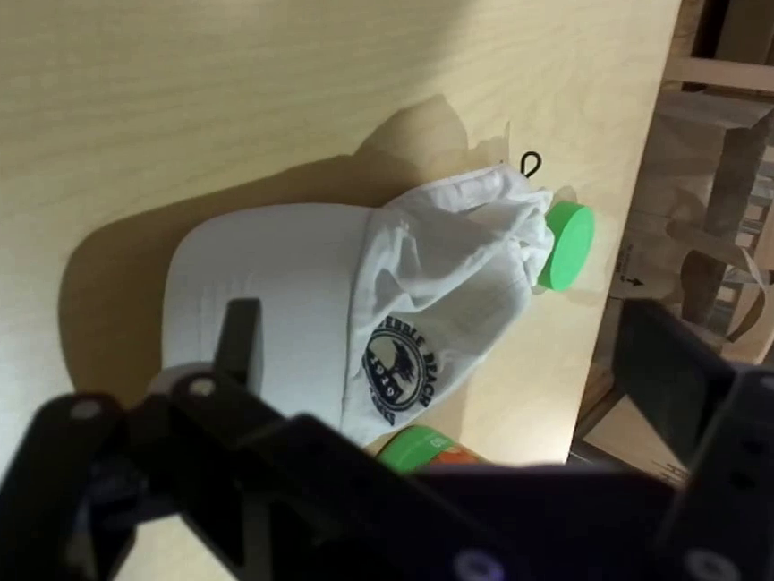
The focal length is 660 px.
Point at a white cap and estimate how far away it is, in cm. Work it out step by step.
Location: (389, 286)
Opposite edges: (343, 205), (384, 433)
Apparent size = sqrt((384 - 343)**2 + (433 - 205)**2) = 232 px
True size ~ 10.0 cm
Depth = focal length * true size / apparent size = 660 * 10.0 / 232 = 28.4 cm
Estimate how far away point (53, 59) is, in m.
0.194
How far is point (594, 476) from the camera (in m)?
0.096
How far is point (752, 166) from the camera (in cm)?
69.3
